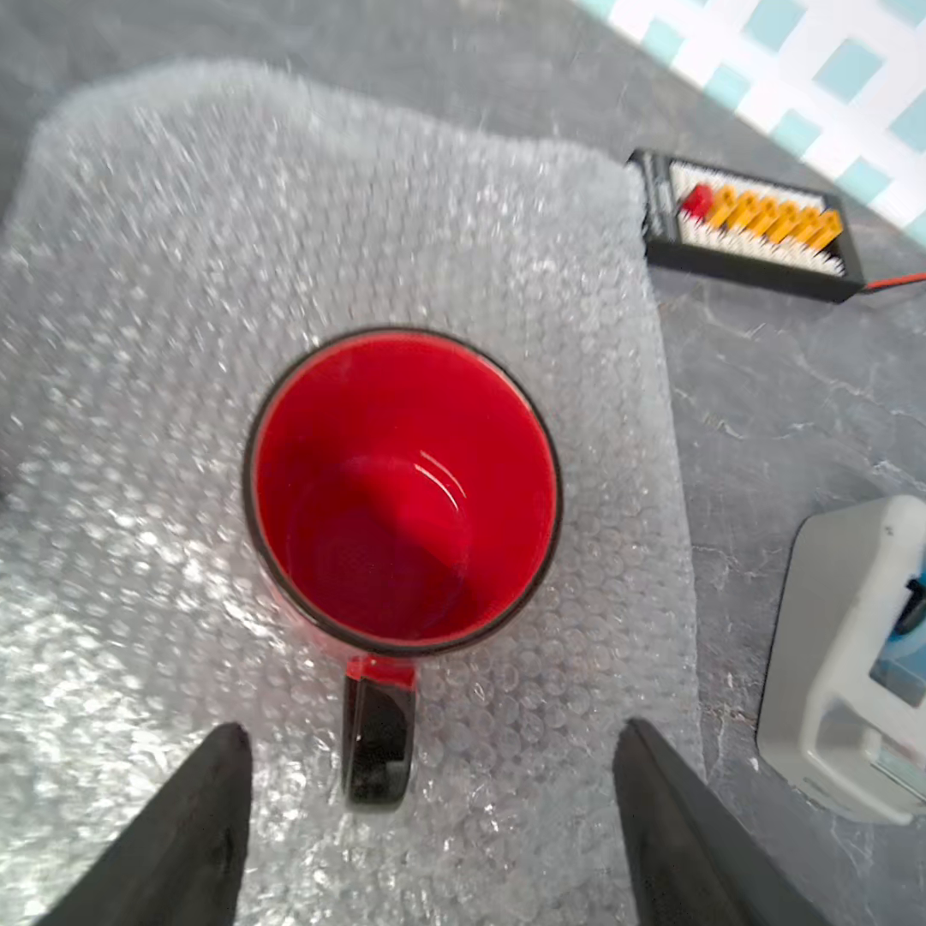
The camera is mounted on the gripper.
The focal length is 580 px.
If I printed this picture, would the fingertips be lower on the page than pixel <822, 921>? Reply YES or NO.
NO

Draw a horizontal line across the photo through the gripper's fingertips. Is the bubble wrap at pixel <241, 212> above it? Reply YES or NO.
YES

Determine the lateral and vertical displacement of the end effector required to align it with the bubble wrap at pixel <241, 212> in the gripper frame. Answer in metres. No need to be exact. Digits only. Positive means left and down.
[0.10, -0.06]

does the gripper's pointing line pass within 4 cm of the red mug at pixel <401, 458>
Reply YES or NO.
YES

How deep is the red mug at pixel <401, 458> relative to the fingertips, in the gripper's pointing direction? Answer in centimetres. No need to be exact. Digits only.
15

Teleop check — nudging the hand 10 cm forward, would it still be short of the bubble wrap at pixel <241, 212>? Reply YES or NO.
YES

